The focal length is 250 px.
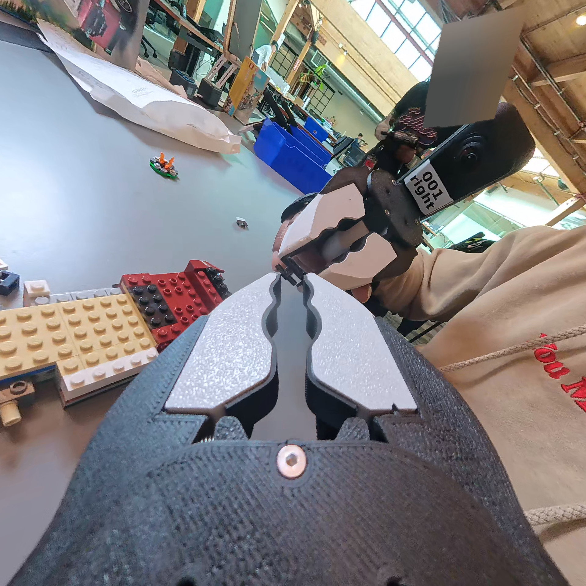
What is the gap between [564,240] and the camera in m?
0.264

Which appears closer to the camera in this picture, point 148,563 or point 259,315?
point 148,563

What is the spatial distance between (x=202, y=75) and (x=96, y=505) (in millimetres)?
5018

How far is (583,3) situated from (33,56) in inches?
194.75

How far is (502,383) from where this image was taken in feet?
0.680

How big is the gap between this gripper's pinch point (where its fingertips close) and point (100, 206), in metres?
0.190

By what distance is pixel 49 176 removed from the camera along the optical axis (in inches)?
7.89

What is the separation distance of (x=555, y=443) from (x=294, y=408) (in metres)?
0.174

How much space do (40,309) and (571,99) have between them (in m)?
6.012

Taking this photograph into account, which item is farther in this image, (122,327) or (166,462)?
(122,327)

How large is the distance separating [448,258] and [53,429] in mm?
462

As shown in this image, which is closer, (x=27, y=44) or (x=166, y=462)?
(x=166, y=462)

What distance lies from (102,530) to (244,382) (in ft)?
0.121

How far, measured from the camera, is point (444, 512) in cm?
4.3

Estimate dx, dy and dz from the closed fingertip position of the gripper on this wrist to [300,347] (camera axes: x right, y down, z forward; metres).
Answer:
(0.008, 0.064, 0.106)

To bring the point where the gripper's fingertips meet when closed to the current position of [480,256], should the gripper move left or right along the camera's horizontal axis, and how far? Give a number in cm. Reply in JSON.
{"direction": "right", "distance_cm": 26.5}

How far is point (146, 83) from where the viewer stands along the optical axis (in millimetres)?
376

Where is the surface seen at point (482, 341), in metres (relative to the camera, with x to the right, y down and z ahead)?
(0.192, 0.049, 0.249)

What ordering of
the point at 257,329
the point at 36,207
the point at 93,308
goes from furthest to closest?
the point at 36,207
the point at 93,308
the point at 257,329

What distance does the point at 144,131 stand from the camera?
356 mm

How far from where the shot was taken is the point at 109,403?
0.128 meters

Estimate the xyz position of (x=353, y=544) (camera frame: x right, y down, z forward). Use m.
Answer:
(0.010, 0.041, 0.040)

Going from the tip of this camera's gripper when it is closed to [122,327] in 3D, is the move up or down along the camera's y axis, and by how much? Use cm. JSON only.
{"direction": "down", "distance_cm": 2.8}

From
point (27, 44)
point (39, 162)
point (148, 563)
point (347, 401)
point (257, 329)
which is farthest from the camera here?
point (27, 44)

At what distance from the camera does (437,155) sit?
0.185m

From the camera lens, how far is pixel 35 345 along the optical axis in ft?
0.358

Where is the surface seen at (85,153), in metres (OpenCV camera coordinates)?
(-0.207, -0.140, 0.245)
